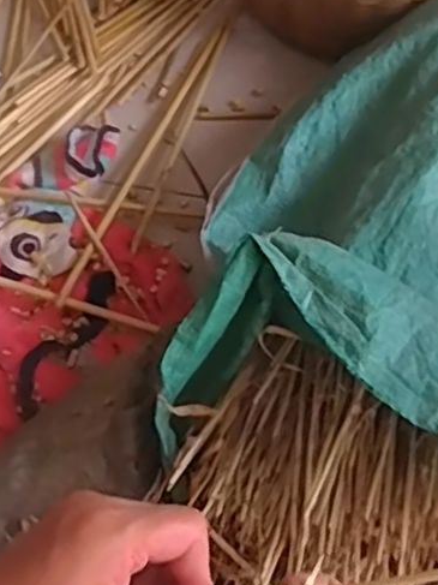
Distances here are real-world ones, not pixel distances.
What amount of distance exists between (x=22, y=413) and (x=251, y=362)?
25.6 cm

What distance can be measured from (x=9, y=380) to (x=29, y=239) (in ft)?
0.553

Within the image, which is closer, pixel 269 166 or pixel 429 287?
pixel 429 287

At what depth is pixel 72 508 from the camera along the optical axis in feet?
1.022

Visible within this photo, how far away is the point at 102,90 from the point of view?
3.171 ft

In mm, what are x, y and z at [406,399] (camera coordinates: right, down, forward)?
(134, 75, 523)

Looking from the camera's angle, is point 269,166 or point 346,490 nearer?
point 346,490

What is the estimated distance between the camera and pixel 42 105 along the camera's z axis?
37.36 inches

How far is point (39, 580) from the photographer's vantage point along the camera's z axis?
291 millimetres

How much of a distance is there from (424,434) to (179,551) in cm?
30.8

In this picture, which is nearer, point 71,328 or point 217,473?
point 217,473

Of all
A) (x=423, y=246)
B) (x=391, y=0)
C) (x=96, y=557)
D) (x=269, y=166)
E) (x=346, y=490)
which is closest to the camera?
(x=96, y=557)

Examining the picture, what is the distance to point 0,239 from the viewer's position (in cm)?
83.6

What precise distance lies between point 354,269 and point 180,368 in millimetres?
163

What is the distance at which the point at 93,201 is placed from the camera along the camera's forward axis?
0.893 metres

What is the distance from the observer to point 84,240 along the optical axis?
2.773ft

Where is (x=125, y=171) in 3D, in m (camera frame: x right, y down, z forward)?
(-0.121, -0.158, 0.922)

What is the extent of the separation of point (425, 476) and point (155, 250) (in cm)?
42.5

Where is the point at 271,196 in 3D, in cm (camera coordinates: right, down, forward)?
(5.5, -10.1, 74.3)

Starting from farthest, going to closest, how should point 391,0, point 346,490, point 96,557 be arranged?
point 391,0, point 346,490, point 96,557

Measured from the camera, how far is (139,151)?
92.1 cm

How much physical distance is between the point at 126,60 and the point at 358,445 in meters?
0.654

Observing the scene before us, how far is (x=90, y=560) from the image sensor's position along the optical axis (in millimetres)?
294
